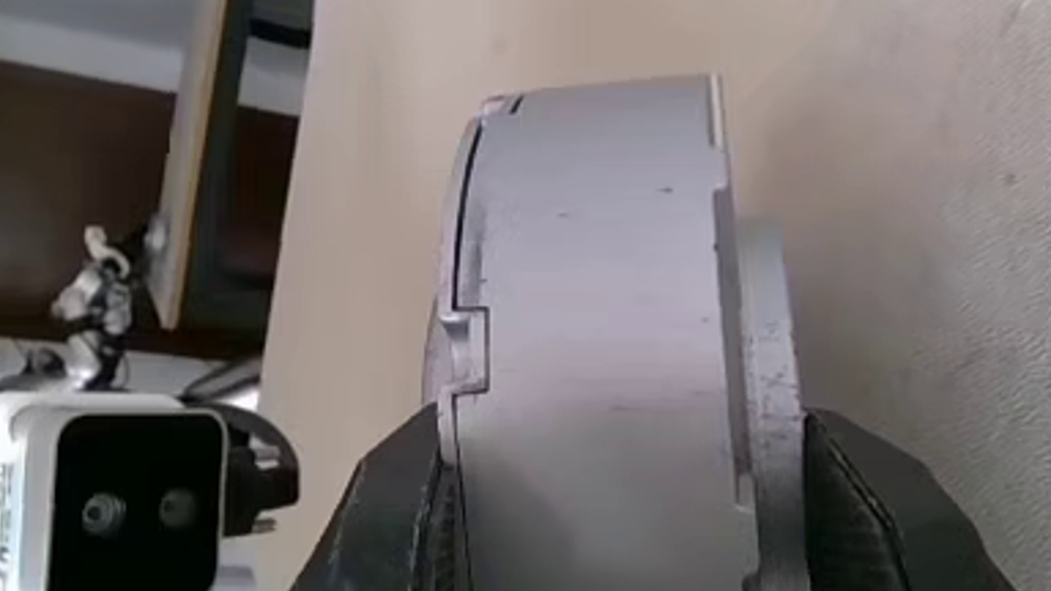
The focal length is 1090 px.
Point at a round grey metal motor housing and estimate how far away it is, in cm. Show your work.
Pixel: (614, 392)
Endpoints: (462, 493), (797, 462)
Apparent span = sqrt((797 - 462)^2 + (493 - 462)^2) = 336 px
Actual span: about 2.9 cm
Distance = focal length * actual span / apparent span = 1090 * 2.9 / 336 = 9.4 cm
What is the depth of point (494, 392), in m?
0.09
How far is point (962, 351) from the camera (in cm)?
14.9
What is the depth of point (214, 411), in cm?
20.5
